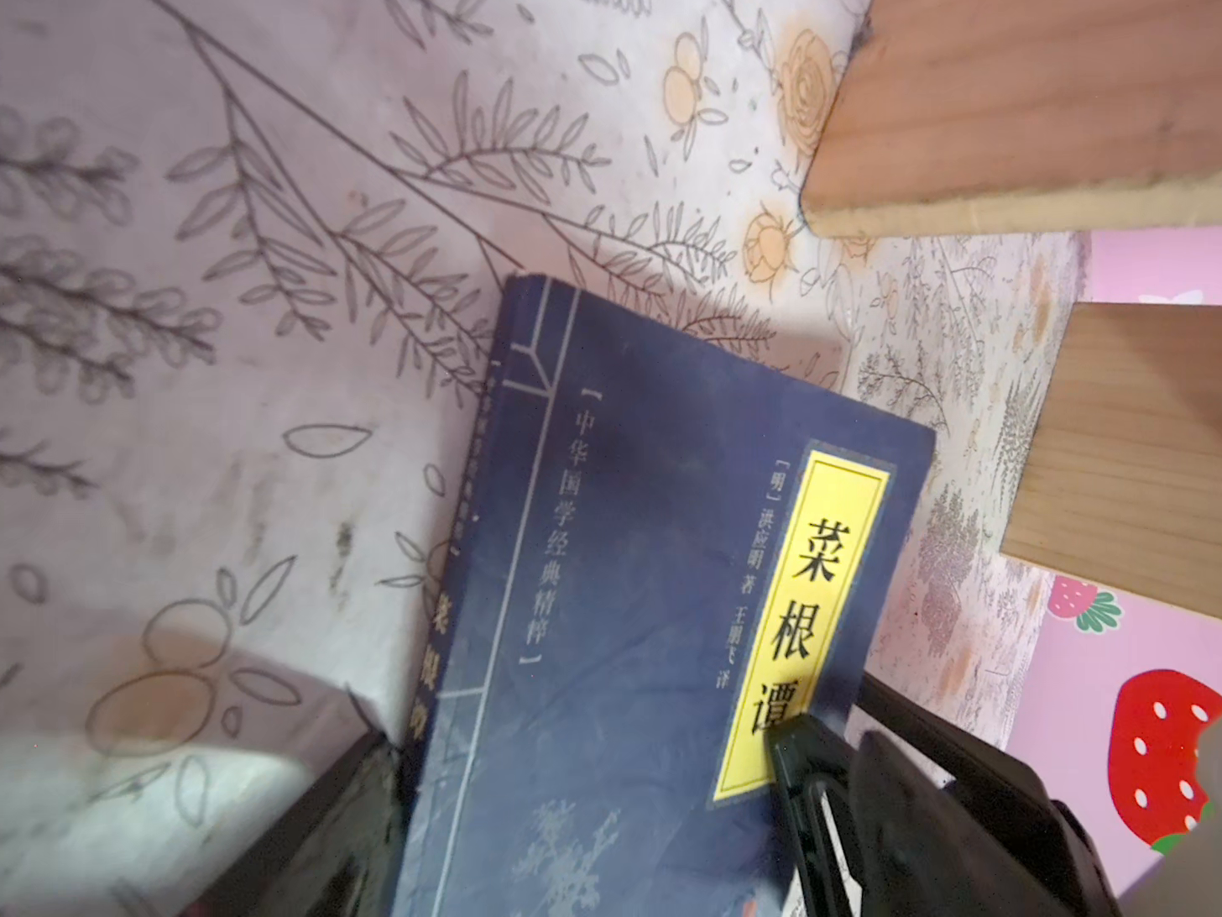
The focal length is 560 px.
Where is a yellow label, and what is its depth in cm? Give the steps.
Pixel: (842, 488)
Edges: (744, 792), (850, 461)
Size in the image = √((850 - 744)² + (792 - 461)²) = 348 px
Physical size ≈ 9.0 cm
Depth = focal length × physical size / size in the image = 560 × 9.0 / 348 = 14.5 cm
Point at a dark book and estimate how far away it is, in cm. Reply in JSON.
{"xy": [690, 499], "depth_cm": 11.9}
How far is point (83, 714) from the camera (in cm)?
6.8
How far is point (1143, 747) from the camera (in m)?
0.64
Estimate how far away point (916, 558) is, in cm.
28.7
